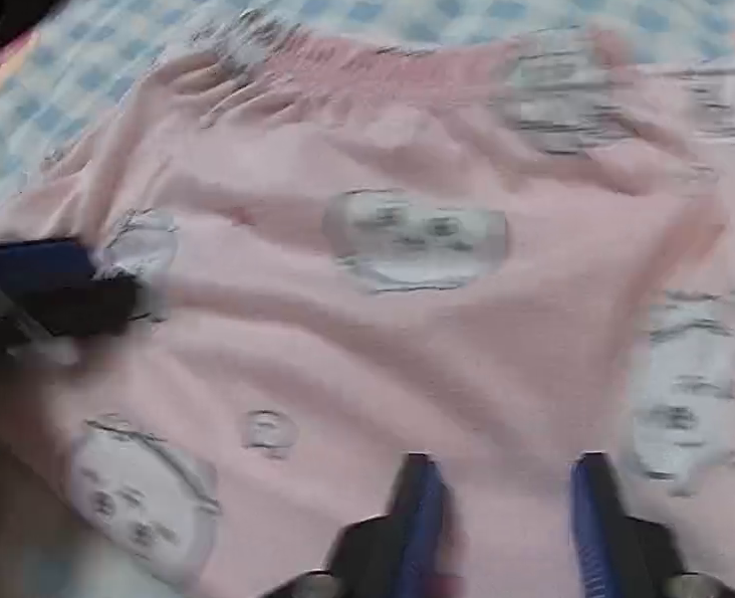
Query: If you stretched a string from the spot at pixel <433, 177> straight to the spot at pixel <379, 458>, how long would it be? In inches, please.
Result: 2.9
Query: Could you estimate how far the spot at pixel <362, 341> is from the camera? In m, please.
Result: 0.133
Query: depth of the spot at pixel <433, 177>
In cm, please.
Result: 15.5
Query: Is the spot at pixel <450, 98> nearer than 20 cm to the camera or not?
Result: yes
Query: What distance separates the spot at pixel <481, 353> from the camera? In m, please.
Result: 0.124
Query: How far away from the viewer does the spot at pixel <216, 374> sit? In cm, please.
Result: 13.9
